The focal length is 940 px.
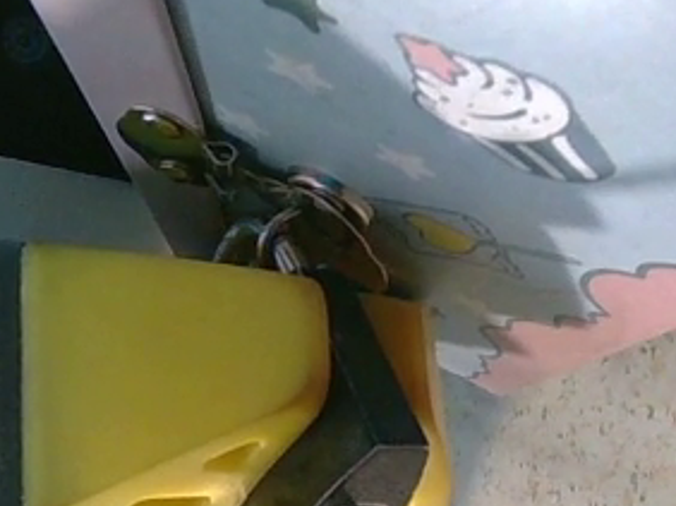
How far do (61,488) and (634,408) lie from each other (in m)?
0.167

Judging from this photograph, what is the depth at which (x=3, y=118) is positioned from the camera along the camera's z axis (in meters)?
0.176

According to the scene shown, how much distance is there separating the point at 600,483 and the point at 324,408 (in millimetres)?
158

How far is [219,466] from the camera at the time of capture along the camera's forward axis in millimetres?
105

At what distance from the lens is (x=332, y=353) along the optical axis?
0.108m

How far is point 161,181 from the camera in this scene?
5.39 inches

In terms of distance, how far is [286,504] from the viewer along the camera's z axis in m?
0.113

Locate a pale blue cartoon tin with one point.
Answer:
[634,20]

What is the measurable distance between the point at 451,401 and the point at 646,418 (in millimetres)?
139

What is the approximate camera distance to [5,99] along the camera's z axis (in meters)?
0.177

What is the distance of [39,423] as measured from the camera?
10.3cm

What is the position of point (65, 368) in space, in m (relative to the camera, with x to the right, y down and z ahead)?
(-0.030, 0.013, 0.106)

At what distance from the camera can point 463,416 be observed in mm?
343

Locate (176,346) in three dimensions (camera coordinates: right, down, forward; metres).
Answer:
(-0.018, 0.011, 0.107)

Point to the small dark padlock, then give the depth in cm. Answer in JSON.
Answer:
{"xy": [348, 488], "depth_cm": 10.8}
